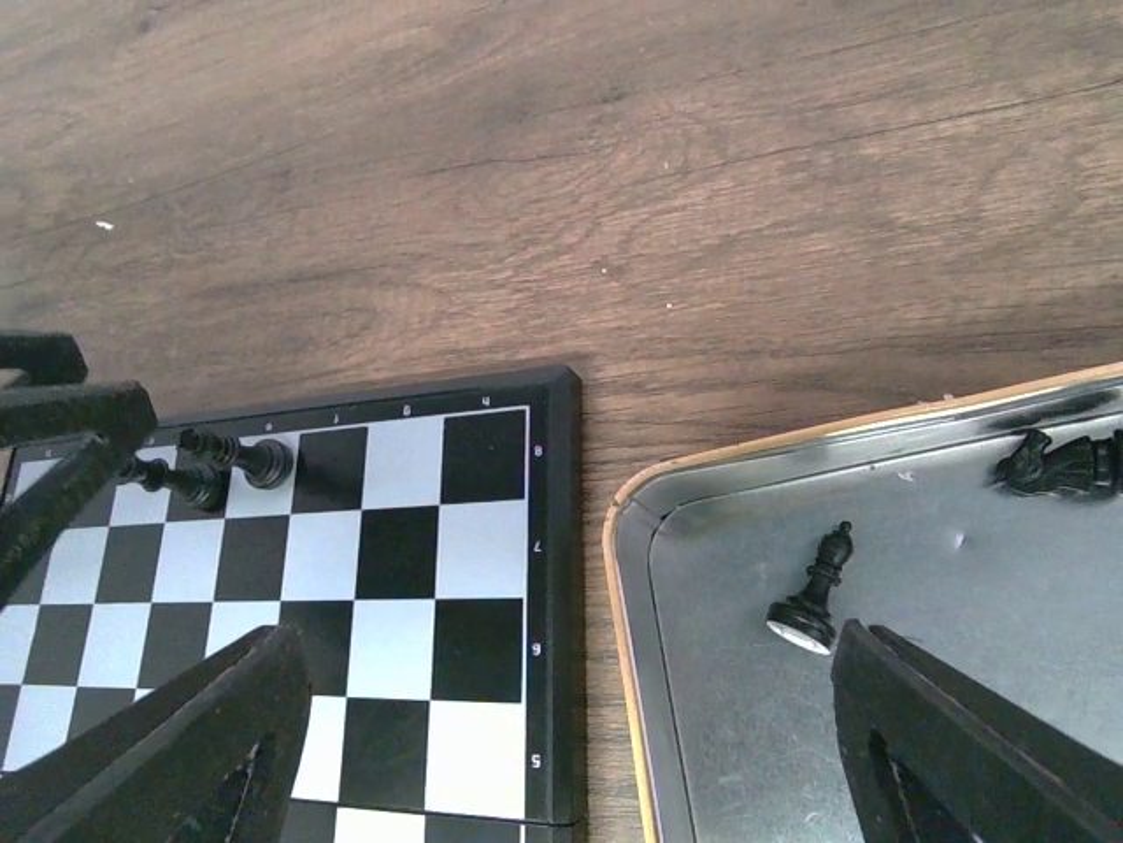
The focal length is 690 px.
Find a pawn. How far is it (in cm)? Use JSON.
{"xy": [267, 461], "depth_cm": 25.5}
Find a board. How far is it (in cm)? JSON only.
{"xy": [414, 545], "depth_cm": 23.6}
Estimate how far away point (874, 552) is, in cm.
19.9
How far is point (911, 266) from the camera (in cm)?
22.2
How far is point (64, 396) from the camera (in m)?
0.161
